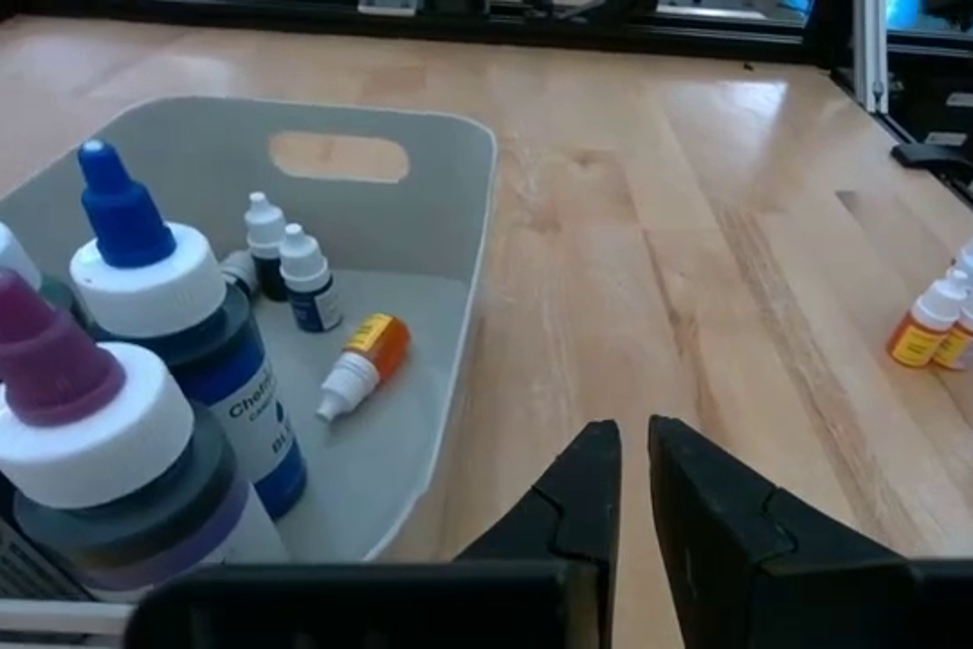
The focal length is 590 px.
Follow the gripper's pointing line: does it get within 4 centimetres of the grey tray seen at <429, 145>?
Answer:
No.
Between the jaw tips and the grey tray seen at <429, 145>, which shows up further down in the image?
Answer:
The jaw tips.
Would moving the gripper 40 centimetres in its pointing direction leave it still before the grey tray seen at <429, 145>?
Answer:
No.
